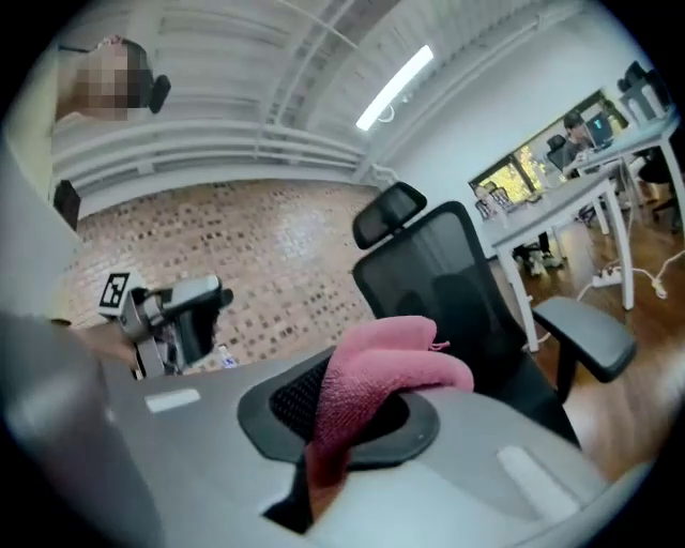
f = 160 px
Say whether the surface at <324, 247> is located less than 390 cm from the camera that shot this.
Yes
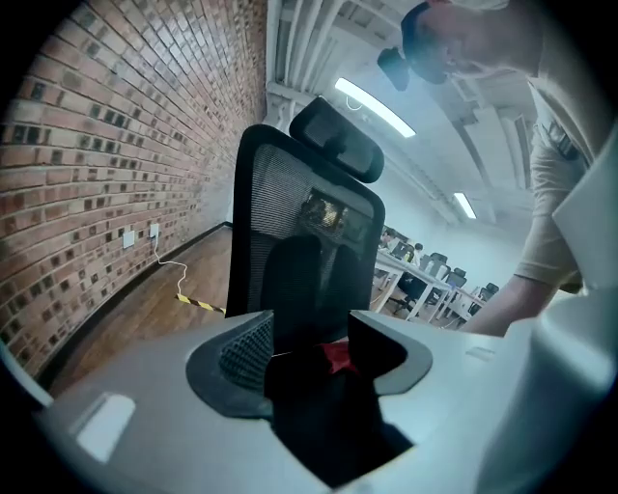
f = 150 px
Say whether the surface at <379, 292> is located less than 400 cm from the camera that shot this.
Yes
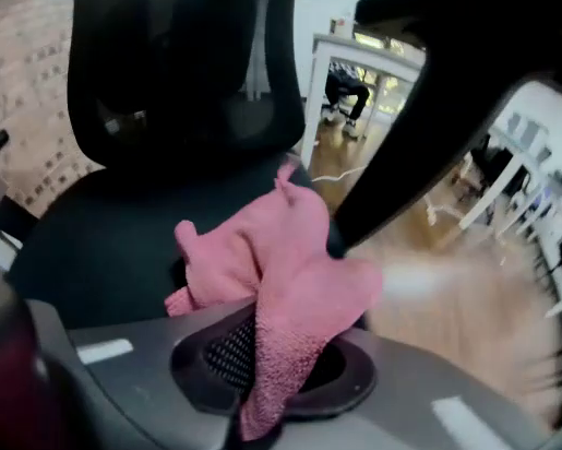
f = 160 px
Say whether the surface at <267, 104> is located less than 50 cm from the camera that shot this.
Yes
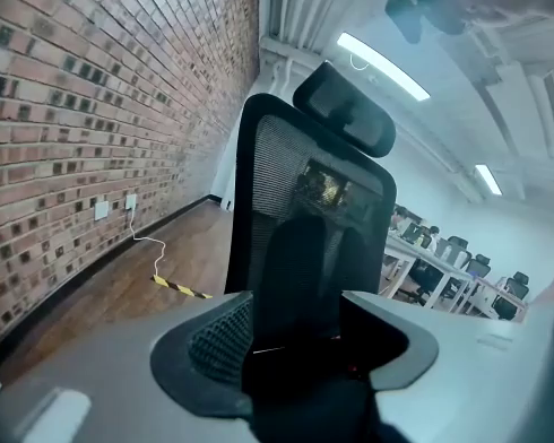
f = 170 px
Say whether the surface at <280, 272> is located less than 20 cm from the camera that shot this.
No
